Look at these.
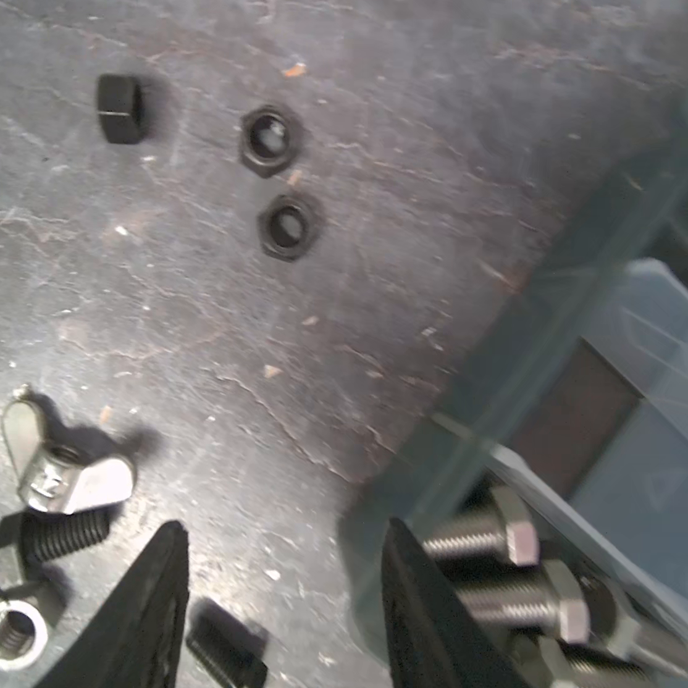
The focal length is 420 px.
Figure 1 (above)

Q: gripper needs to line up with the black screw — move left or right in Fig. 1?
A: left
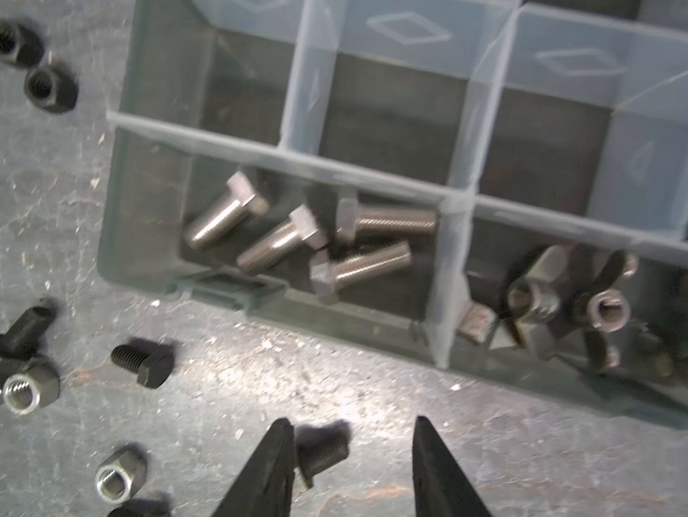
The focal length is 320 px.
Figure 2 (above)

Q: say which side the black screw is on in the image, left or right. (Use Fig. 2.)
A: left
